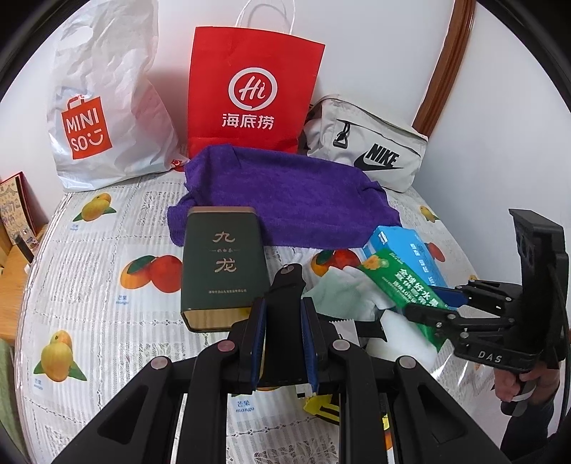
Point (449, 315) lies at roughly 135 millimetres from the camera.
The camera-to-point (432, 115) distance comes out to 517 millimetres.
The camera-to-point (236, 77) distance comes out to 281 millimetres.
